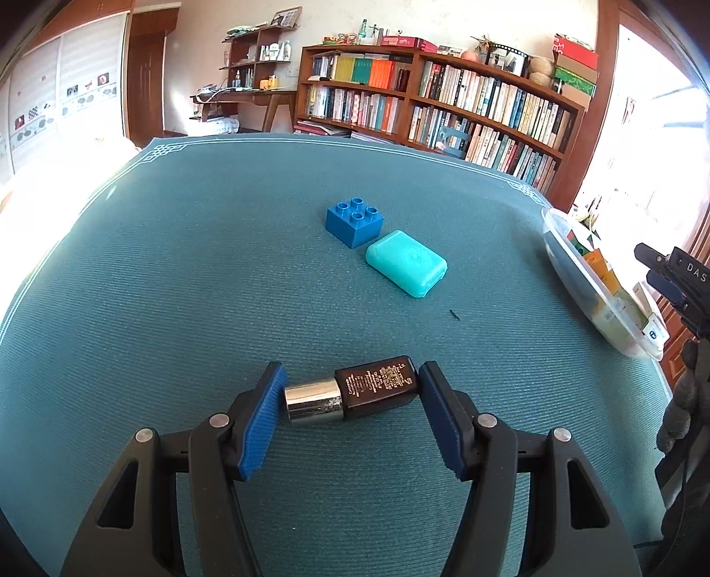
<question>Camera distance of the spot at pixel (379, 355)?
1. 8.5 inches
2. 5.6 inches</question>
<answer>2</answer>
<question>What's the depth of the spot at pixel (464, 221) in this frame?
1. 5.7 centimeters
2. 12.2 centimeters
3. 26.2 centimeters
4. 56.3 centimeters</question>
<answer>3</answer>
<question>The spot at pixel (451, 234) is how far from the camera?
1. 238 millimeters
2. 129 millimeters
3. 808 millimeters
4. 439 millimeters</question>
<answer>1</answer>
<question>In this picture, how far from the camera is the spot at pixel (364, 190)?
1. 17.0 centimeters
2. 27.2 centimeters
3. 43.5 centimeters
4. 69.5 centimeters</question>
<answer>2</answer>
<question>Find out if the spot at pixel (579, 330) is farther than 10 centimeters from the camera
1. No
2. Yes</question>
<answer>2</answer>
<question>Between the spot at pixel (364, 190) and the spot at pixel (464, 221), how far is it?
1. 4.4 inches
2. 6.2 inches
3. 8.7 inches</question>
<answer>1</answer>
